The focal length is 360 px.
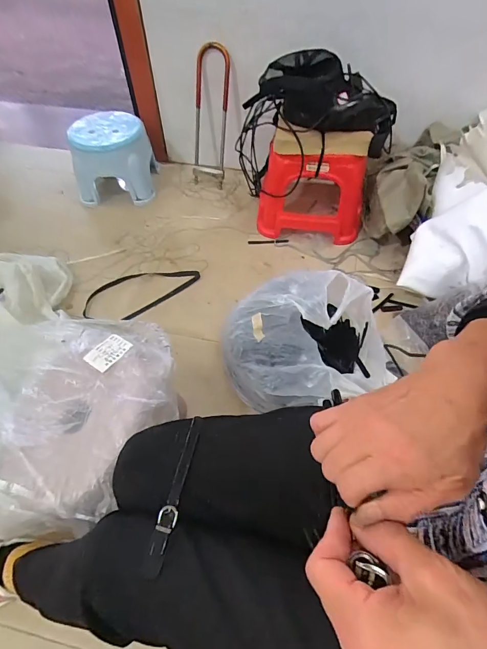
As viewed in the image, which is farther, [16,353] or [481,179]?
[481,179]

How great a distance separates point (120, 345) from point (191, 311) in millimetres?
312

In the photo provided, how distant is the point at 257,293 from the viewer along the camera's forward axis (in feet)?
2.304

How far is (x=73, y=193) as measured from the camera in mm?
1256

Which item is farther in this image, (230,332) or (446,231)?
(446,231)

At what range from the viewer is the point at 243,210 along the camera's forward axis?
3.952ft

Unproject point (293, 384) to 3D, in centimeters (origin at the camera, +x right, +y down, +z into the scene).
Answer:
(9.0, 10.8, 64.9)

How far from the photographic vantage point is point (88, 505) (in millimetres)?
518

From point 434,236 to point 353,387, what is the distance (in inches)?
19.67

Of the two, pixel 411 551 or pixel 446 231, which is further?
pixel 446 231

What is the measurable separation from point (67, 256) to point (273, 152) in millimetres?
681

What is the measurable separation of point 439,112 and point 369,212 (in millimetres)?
494

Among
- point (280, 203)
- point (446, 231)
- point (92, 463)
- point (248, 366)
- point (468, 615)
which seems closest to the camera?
point (468, 615)

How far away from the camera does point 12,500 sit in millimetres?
507

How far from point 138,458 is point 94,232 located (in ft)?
3.133

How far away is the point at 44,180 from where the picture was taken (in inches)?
50.99

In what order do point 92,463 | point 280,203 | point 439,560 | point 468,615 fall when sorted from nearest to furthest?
point 468,615 < point 439,560 < point 92,463 < point 280,203

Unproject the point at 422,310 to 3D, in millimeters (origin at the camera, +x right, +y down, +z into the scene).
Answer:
(422, -33, 850)

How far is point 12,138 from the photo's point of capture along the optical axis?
1.687 metres

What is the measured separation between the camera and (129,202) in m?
1.238

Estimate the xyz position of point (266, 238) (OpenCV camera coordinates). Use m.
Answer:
(0.072, -0.272, 1.142)

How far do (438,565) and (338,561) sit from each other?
48mm

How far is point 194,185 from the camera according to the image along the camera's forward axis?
1298mm
